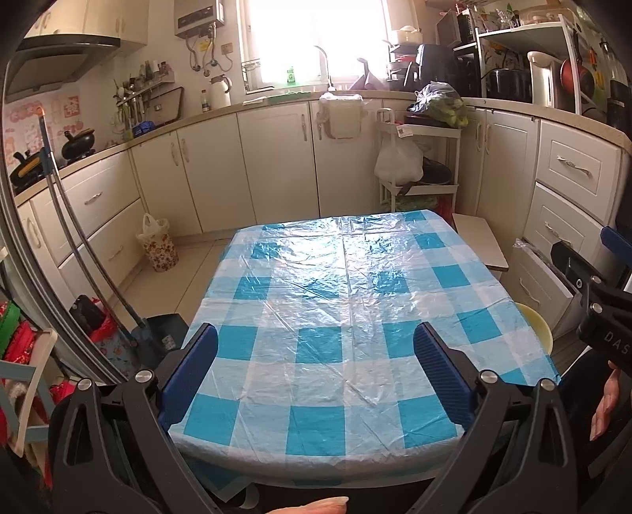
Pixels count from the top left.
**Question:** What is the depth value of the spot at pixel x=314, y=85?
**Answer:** 1.390 meters.

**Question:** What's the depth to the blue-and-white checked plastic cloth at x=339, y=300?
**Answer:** 0.352 meters.

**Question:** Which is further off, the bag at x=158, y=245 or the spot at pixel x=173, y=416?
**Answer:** The bag at x=158, y=245.

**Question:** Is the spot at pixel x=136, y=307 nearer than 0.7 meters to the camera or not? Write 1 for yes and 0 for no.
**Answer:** 0

